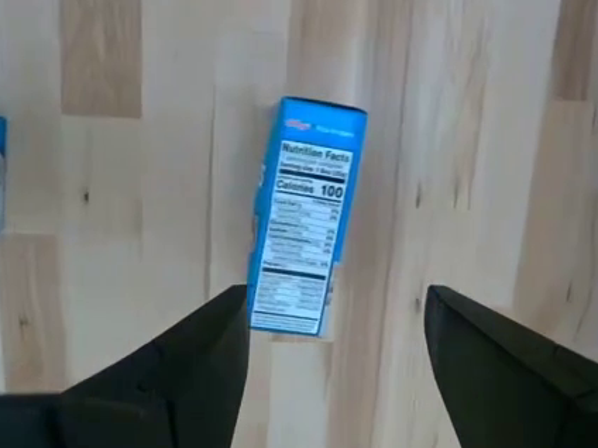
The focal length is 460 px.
The blue cereal box at (299,276) lies at a distance from the point at (47,281) of about 6.8 inches.
The range from the camera to the point at (587,386) is 2.4 inches.
The blue cereal box at (299,276) appears at a camera distance of 9.5 inches.
The point at (542,37) is at a depth of 11.9 inches.
From where the picture was taken, the point at (129,216) is about 11.5 inches away.
Measured from the camera, the point at (501,102) is 12.1 inches away.
The z-distance from the camera to the point at (272,28) is 11.0 inches.
